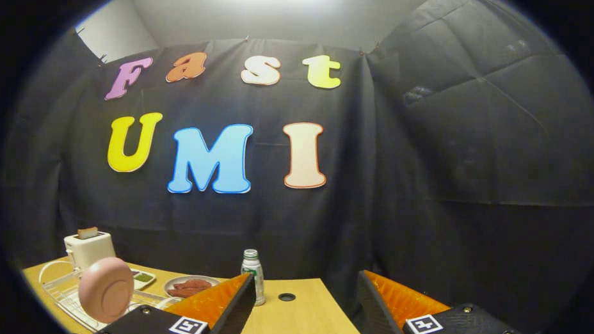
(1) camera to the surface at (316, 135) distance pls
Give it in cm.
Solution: 84.5
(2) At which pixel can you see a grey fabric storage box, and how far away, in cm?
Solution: No grey fabric storage box in this image
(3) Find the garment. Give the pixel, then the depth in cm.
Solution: Not in view
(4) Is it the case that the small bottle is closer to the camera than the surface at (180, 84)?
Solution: Yep
